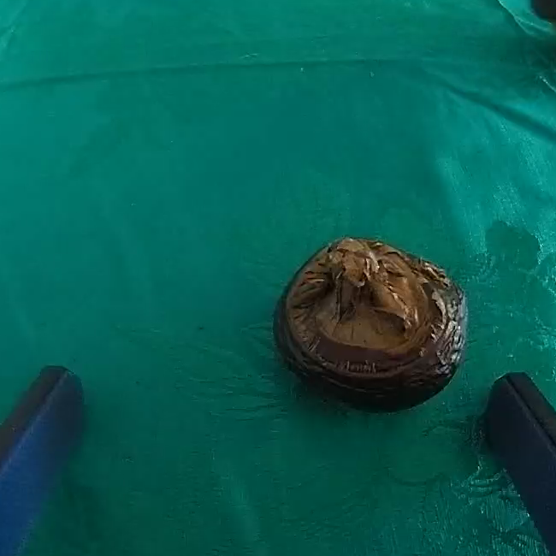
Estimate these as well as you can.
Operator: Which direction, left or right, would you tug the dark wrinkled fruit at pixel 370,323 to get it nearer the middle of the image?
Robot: left
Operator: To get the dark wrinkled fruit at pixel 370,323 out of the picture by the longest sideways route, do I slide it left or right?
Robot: left
